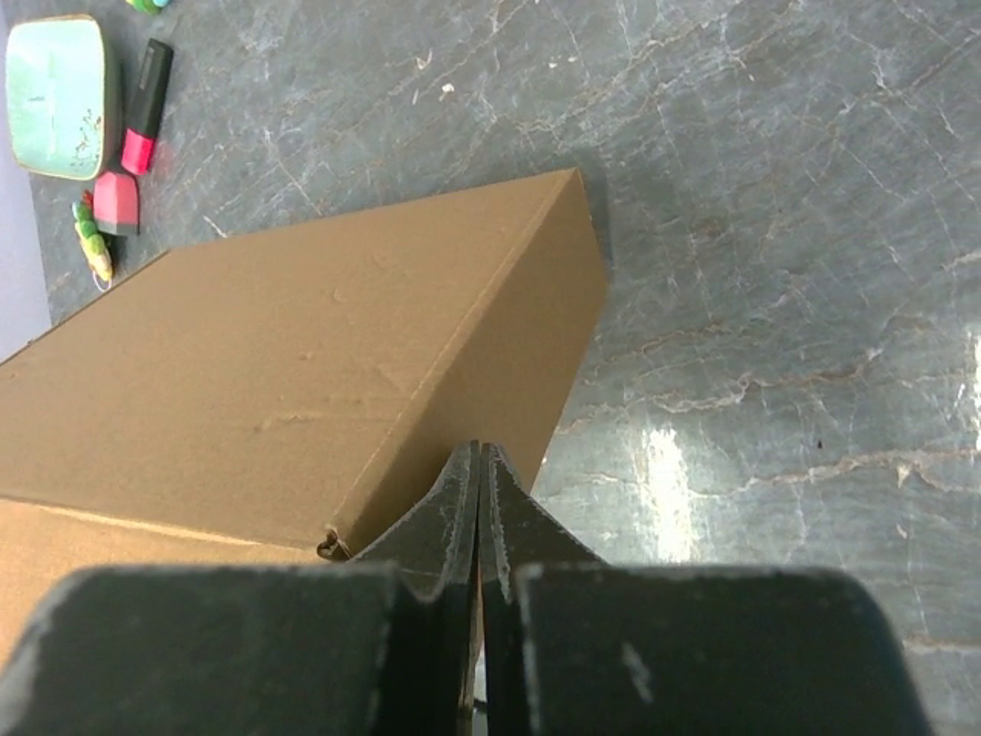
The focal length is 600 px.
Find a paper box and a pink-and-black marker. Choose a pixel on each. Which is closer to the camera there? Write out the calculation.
Paper box: at (256, 402), depth ≈ 16.4 cm
Pink-and-black marker: at (144, 114), depth ≈ 48.2 cm
Depths: 16.4 < 48.2
Closer: paper box
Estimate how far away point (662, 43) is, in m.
0.25
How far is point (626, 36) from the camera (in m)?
0.26
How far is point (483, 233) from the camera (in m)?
0.21
